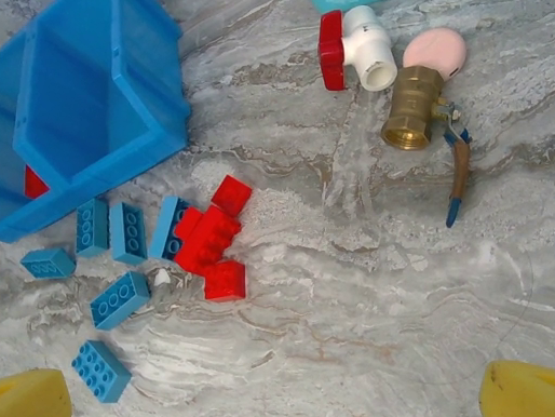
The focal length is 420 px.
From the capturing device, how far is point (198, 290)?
1.329ft

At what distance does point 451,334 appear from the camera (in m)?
0.29

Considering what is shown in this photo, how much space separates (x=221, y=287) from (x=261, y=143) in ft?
0.50

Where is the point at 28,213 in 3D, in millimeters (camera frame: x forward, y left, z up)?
(504, 303, -6)

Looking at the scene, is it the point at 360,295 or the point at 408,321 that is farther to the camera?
the point at 360,295

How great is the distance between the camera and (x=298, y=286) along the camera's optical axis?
13.95 inches

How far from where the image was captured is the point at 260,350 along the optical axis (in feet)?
1.15

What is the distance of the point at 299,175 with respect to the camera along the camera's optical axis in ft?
1.29

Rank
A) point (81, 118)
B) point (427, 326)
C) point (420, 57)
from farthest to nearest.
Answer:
point (81, 118) → point (420, 57) → point (427, 326)

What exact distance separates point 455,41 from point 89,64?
47.6 cm

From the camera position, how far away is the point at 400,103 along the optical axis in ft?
1.08

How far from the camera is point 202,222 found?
0.39 meters

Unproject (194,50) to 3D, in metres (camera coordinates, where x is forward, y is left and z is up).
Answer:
(0.539, 0.105, 0.200)

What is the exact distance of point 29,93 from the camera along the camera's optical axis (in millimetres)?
475

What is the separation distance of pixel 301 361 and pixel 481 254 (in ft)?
0.51

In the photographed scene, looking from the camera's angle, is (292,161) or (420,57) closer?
(420,57)

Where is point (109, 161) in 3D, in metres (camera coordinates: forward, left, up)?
(0.453, 0.181, 0.050)

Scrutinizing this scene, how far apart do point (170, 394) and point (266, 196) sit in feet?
0.67

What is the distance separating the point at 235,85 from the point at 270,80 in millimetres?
46

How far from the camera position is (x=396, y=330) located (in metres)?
0.30

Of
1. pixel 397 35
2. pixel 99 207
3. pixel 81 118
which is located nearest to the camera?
pixel 397 35

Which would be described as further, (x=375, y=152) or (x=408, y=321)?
(x=375, y=152)

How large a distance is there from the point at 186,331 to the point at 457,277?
0.24m
